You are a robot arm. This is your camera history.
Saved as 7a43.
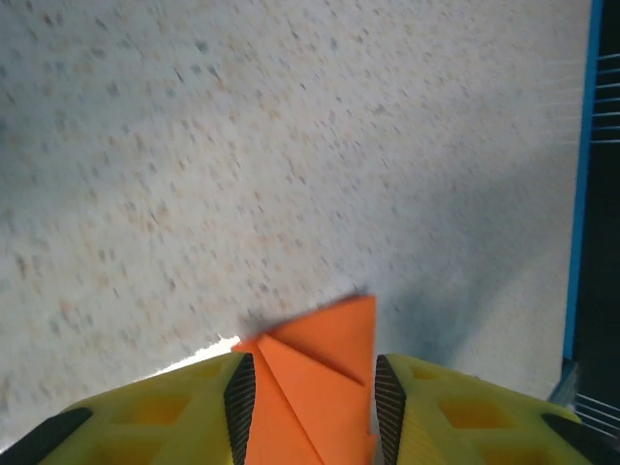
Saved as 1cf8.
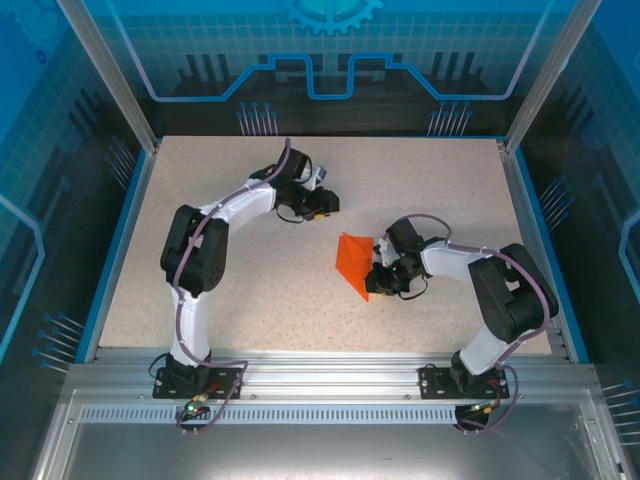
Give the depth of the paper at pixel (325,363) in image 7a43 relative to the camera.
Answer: It's 21.3 cm away.
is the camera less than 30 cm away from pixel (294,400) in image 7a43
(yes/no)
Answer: Yes.
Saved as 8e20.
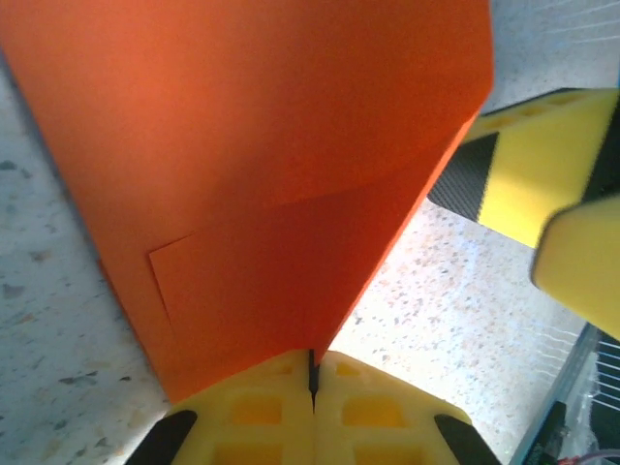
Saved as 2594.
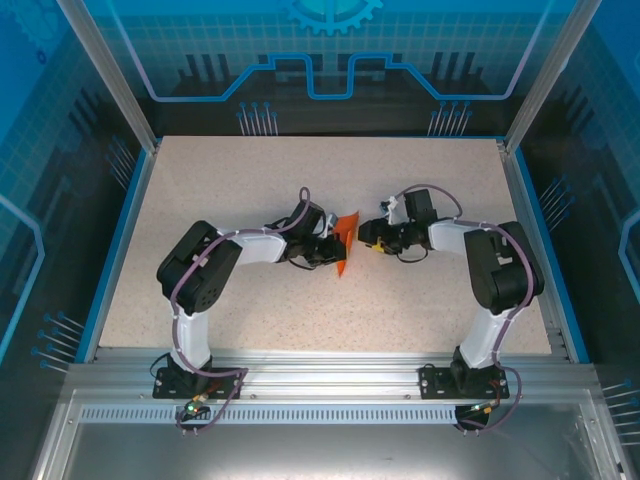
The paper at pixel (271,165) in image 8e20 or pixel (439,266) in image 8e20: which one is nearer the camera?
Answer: The paper at pixel (271,165) in image 8e20 is nearer the lens.
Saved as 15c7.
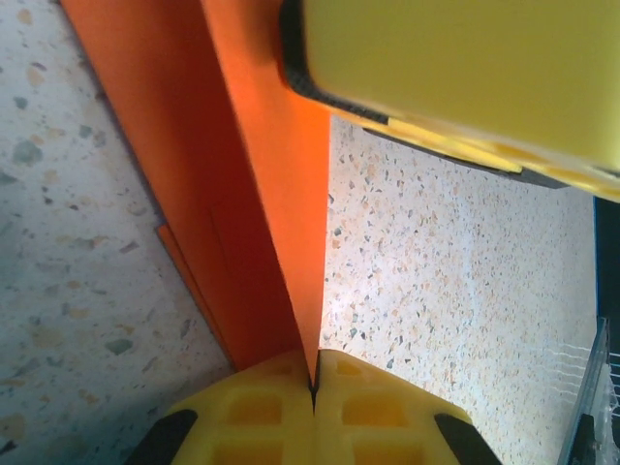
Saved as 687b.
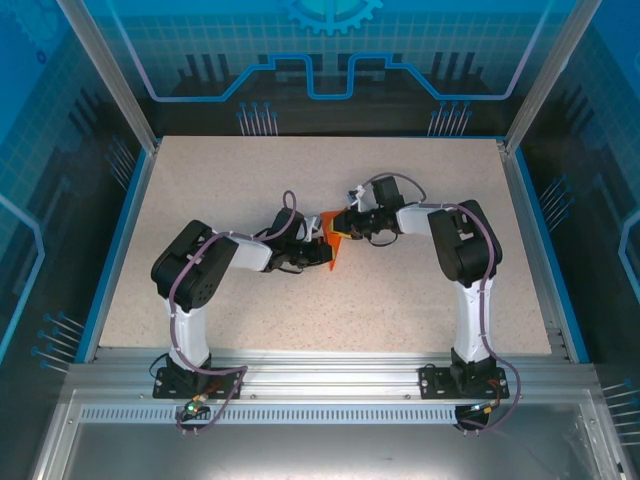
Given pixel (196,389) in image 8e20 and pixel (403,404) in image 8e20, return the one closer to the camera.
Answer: Pixel (403,404) in image 8e20.
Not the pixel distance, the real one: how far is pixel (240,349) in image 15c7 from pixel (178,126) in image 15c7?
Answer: 4.8 cm
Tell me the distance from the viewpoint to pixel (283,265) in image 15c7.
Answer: Looks like 8.1 cm.
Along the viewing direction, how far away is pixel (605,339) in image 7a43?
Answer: 59.5 cm or so.
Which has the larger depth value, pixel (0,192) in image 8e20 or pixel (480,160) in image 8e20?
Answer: Pixel (480,160) in image 8e20.
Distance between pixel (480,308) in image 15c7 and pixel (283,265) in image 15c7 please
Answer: Straight line: 15.1 cm.
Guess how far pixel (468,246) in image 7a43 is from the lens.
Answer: 31.2 cm or so.
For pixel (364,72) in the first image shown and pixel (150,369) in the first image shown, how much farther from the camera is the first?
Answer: 5.7 cm farther.
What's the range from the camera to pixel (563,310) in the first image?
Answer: Roughly 53.0 cm from the viewpoint.
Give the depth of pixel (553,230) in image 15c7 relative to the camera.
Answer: It's 31.4 cm away.
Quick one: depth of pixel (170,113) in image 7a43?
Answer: Its depth is about 14.0 cm.
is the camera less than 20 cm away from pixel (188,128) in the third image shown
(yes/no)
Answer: Yes.
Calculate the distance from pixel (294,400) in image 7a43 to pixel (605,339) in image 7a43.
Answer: Close to 62.6 cm.
